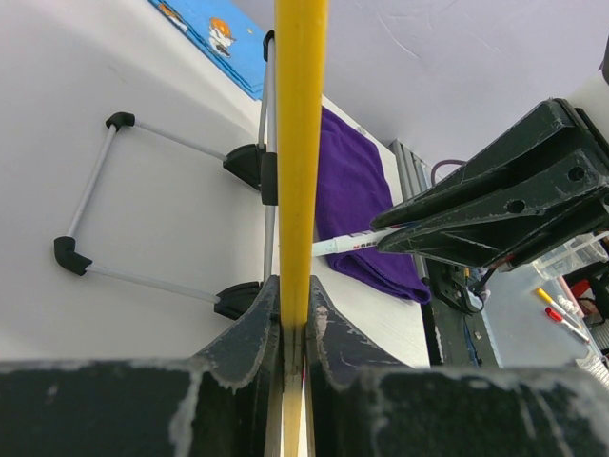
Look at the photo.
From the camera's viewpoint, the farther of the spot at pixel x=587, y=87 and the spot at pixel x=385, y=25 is the spot at pixel x=385, y=25.
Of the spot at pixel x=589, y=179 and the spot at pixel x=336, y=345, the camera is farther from the spot at pixel x=589, y=179.
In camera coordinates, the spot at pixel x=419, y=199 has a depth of 249 mm.
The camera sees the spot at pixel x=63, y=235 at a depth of 238 mm.
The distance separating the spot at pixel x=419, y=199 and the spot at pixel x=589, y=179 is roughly 86 mm.
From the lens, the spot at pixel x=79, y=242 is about 244 mm away.
